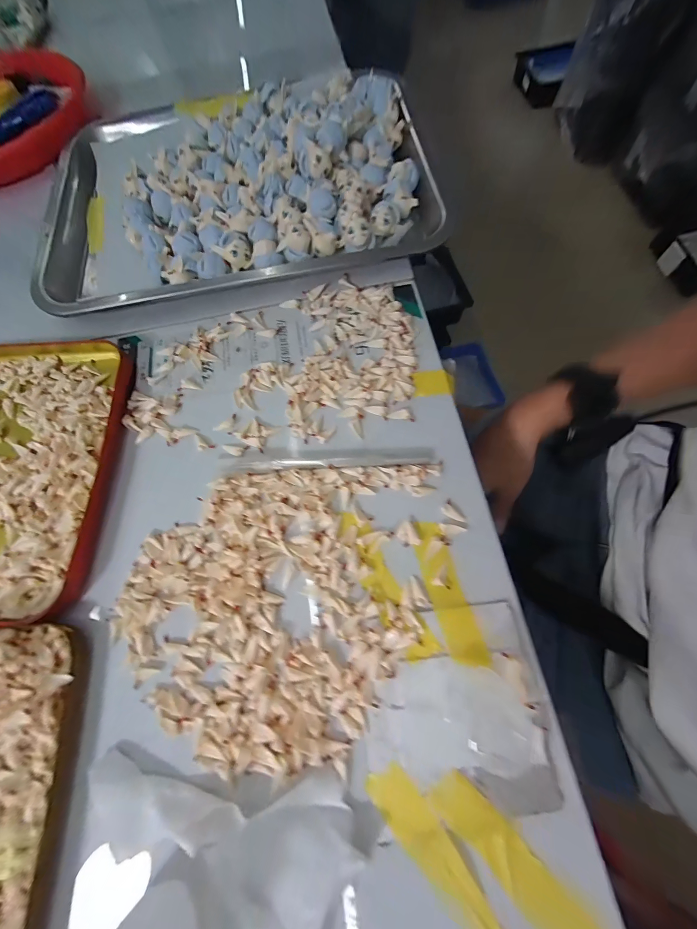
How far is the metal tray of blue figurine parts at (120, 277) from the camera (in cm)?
29.8
